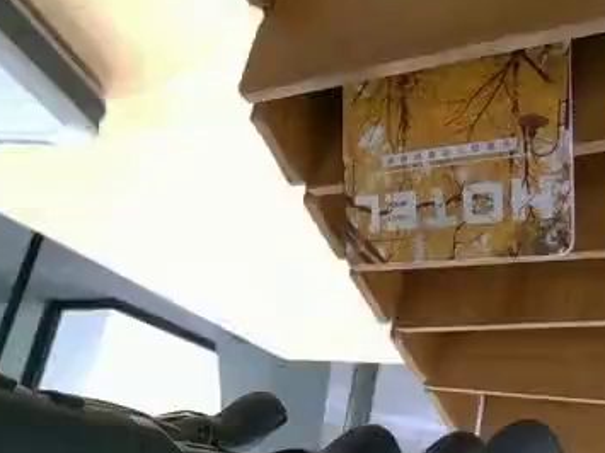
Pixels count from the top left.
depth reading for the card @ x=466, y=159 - 15 cm
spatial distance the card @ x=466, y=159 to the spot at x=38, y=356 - 403 cm
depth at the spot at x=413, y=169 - 16 cm
